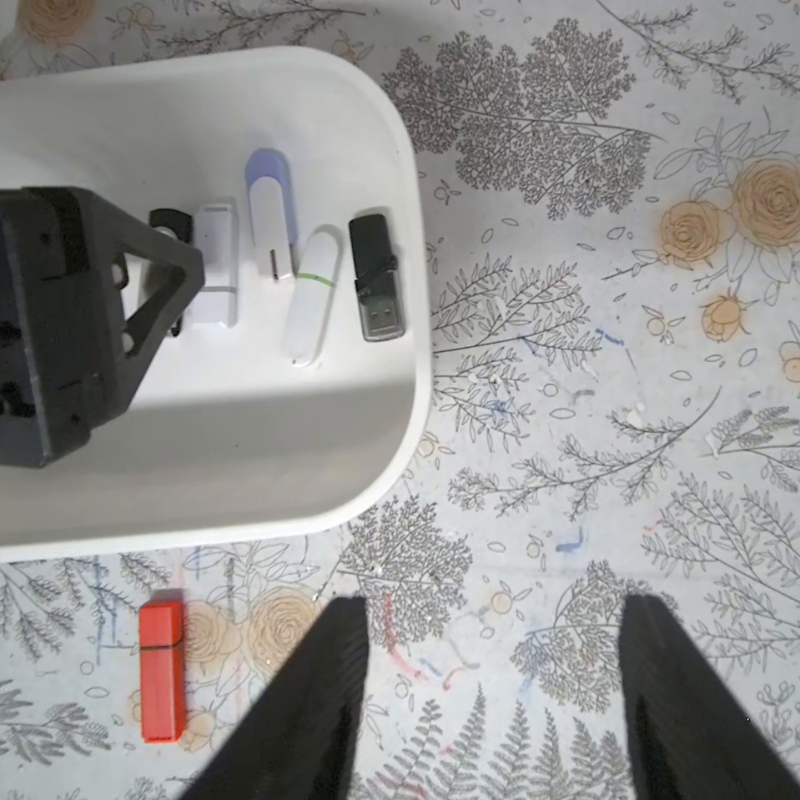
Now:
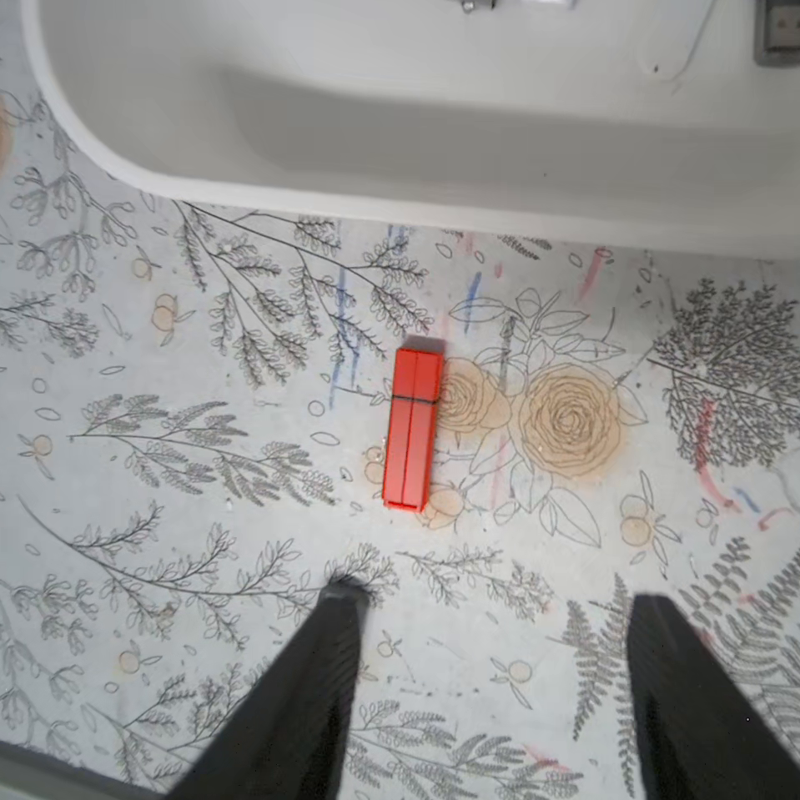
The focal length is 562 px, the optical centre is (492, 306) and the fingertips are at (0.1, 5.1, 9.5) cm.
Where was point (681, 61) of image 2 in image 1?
[313, 350]
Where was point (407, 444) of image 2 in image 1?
[157, 686]
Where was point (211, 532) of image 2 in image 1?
[8, 799]
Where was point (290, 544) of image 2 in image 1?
[77, 793]
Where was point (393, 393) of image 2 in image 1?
[141, 645]
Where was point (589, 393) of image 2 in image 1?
[298, 607]
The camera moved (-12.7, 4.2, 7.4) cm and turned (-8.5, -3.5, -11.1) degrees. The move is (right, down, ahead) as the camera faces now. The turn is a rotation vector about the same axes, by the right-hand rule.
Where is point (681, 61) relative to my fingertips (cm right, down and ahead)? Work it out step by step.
In image 1: (313, 350)
Lens distortion: small
Without the rotation = (313, 350) rotated by (8.5, 3.5, 11.1) degrees = (352, 235)
Parallax in x = 352 - 681 = -329 px
Pixels from centre = 352 - 492 = -140 px
Depth = (focal length · move right - pixels from centre · move ahead) / parallax = (562 · (-12.7) - (-140) · 7.4) / (-329) = (-7137.4 - (-1036)) / (-329) = -6101.4 / (-329) = 18.5 cm
Right of the camera ≈ 6.2 cm
Down from the camera ≈ -7.5 cm
Offset = (right, down, depth) - fingertips = (6.2, -7.5, 18.5) - (0.1, 5.1, 9.5) = (6.1, -12.6, 9.0) cm
Between the fingers? no
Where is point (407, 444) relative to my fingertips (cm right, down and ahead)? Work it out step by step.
In image 1: (157, 686)
Lens distortion: small
Without the rotation = (157, 686) rotated by (8.5, 3.5, 11.1) degrees = (172, 506)
Parallax in x = 172 - 407 = -235 px
Pixels from centre = 172 - 492 = -320 px
Depth = (focal length · move right - pixels from centre · move ahead) / parallax = (562 · (-12.7) - (-320) · 7.4) / (-235) = (-7137.4 - (-2368)) / (-235) = -4769.4 / (-235) = 20.3 cm
Right of the camera ≈ -3.1 cm
Down from the camera ≈ 4.6 cm
Offset = (right, down, depth) - fingertips = (-3.1, 4.6, 20.3) - (0.1, 5.1, 9.5) = (-3.2, -0.5, 10.8) cm
Between the fingers? no
